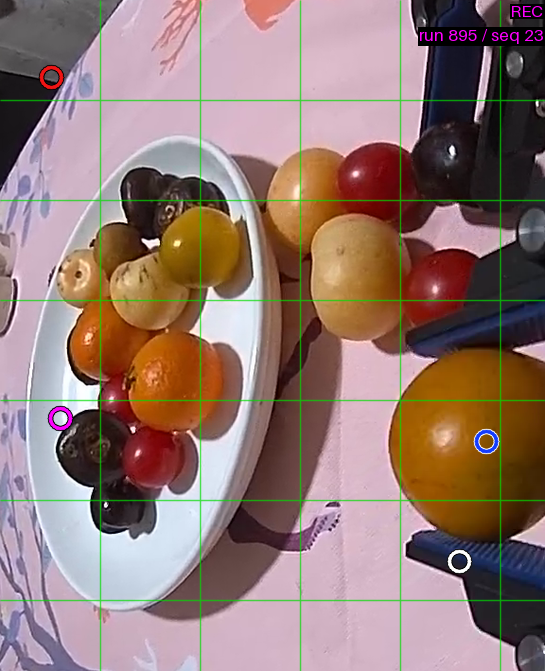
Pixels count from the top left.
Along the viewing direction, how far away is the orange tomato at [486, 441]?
9.2 cm
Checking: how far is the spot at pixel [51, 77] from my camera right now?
176.0 cm
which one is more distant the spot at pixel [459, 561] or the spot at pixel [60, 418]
The spot at pixel [60, 418]
